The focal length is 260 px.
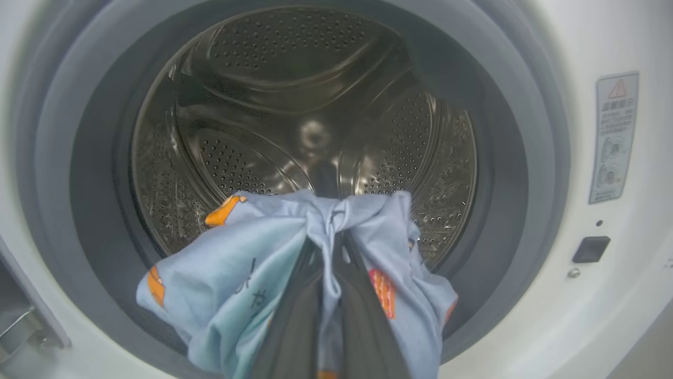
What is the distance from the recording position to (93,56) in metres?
0.105

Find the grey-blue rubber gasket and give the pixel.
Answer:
(530, 157)

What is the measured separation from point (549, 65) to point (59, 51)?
215mm

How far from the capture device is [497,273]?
178 mm

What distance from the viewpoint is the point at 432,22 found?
0.349 feet

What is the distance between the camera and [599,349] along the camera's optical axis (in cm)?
22.5

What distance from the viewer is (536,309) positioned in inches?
8.07

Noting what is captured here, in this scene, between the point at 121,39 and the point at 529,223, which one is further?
the point at 529,223

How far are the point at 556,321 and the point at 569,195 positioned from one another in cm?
11.7

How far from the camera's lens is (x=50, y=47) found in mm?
94

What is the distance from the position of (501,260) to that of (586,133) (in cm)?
9.2

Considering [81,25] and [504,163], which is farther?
[504,163]

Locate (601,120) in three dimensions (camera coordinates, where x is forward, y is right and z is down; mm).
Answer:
(139, 151, -36)

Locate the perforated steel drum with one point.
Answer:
(295, 99)

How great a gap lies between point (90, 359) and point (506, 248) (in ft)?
0.947

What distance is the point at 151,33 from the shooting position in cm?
11.0

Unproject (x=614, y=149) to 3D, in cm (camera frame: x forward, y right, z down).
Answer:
(14.7, 16.9, -2.1)

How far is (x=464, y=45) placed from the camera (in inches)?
4.36

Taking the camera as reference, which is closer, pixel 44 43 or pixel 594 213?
pixel 44 43
